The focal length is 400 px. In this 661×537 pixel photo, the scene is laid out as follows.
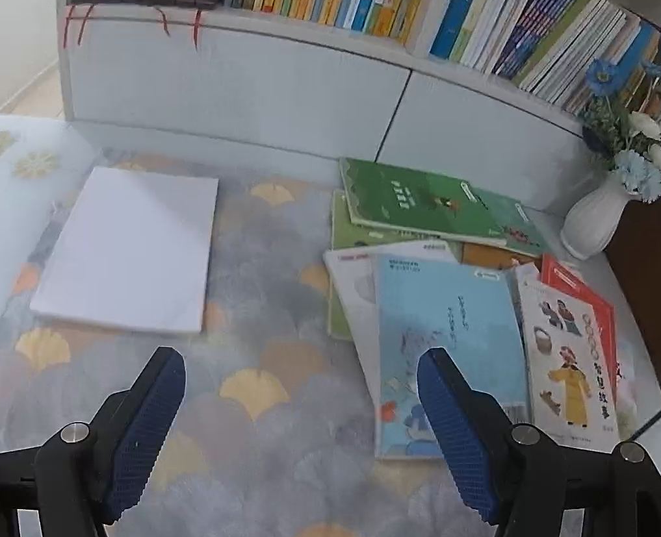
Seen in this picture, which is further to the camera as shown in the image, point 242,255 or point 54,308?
point 242,255

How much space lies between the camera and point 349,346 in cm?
37.7

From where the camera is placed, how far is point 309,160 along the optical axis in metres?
0.56

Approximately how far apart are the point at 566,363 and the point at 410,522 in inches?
10.49

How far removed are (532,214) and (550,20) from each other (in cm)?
33.9

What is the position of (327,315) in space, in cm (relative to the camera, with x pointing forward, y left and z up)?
(39.4, 0.3, -4.6)

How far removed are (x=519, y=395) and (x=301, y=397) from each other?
0.22m

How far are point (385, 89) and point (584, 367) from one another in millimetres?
447

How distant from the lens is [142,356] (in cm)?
30.9

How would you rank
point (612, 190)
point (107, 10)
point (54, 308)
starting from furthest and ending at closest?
1. point (612, 190)
2. point (107, 10)
3. point (54, 308)

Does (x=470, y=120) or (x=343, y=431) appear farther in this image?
(x=470, y=120)

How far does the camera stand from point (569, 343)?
0.43 m

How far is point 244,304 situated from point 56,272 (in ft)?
0.63

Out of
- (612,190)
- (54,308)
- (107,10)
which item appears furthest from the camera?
(612,190)

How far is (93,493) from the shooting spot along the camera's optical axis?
0.193ft

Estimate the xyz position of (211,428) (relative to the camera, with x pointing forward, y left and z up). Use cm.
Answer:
(29.0, 9.2, -12.8)

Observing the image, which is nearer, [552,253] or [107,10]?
[107,10]

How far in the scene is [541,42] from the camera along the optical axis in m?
0.49

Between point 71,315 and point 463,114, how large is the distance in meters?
0.56

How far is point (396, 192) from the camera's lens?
547 mm

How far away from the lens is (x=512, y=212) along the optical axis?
0.62m

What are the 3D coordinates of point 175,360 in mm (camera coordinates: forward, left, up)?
(110, 45, -28)

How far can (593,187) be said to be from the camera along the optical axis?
2.038ft
